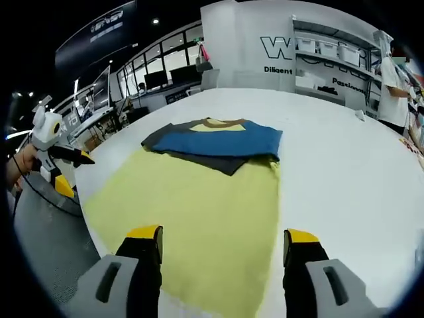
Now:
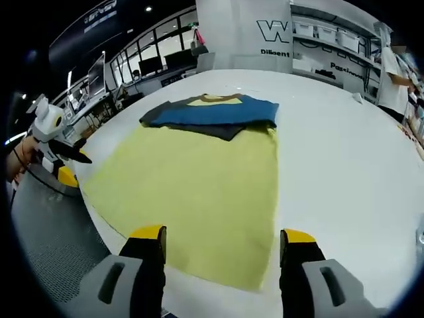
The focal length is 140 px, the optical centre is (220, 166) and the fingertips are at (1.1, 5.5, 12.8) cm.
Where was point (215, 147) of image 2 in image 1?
[216, 182]
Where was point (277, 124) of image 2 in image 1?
[280, 158]
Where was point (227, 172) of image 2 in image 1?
[227, 211]
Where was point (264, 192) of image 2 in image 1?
[264, 232]
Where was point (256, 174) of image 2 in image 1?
[256, 214]
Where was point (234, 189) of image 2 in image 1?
[233, 229]
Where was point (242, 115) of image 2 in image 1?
[244, 147]
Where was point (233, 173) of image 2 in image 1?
[233, 212]
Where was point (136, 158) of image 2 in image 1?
[137, 186]
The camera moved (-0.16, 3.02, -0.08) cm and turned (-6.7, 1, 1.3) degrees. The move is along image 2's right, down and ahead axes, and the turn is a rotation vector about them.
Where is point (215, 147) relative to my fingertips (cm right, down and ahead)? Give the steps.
In image 1: (216, 182)
Lens distortion: small
Corrected for the turn = (216, 182) rotated by (6.7, -1, -1.3) degrees = (214, 166)
Parallax in y = 166 − 147 = 19 px
Pixels from centre = 166 − 166 = 0 px
Depth = (focal length × move down − pixels from centre × move ahead) ÷ parallax = (140 × 3.02 − 0 × (-0.08)) ÷ 19 = (422.8 − 0) ÷ 19 = 422.8 ÷ 19 = 22.3 cm
Right of the camera = (x − centre x) × depth ÷ focal length = (215 − 220) × 22.3 ÷ 140 = -0.8 cm
Down from the camera = (y − centre y) × depth ÷ focal length = (147 − 166) × 22.3 ÷ 140 = -3.0 cm
Offset = (right, down, depth) − fingertips = (-0.8, -3.0, 22.3) − (1.1, 5.5, 12.8) = (-1.9, -8.5, 9.5) cm
Between the fingers? no
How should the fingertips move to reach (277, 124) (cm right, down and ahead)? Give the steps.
In image 1: (280, 158)
Lens distortion: too large to triangulate
Estimated depth ≈ 25.8 cm
Right of the camera ≈ 11.5 cm
Down from the camera ≈ -8.4 cm
Offset = (right, down, depth) − fingertips = (11.5, -8.4, 25.8) − (1.1, 5.5, 12.8) = (10.4, -13.9, 13.0) cm
Between the fingers? no
